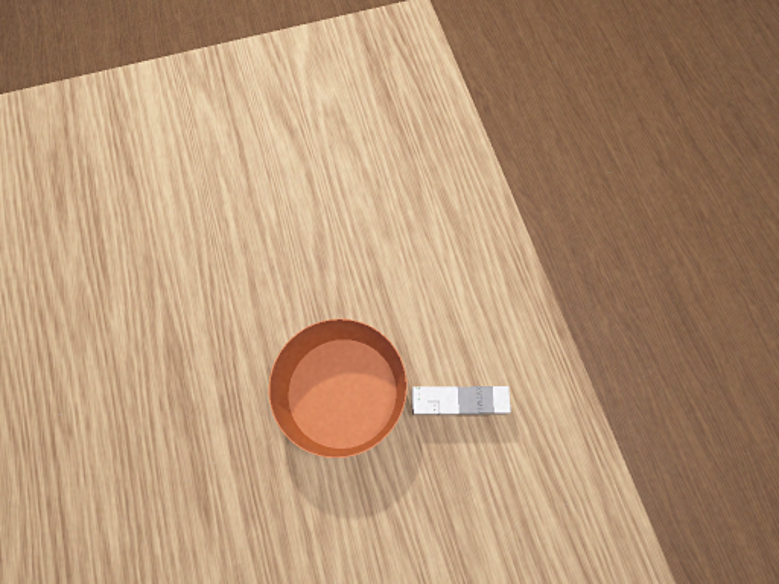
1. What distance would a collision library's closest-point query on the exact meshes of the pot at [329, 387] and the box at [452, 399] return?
~1.1 centimetres.
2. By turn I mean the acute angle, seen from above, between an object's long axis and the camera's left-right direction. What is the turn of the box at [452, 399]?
~1 deg.
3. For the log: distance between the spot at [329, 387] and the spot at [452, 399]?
~14.7 centimetres.
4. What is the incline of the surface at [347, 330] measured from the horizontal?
~80 deg.
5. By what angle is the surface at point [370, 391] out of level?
~0 deg.
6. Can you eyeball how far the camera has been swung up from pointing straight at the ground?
~18 deg.
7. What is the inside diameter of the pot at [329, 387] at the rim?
~14.7 centimetres.
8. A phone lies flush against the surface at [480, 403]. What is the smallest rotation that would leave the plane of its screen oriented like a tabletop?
~0 deg.
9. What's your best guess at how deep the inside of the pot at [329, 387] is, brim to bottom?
~6.1 centimetres.
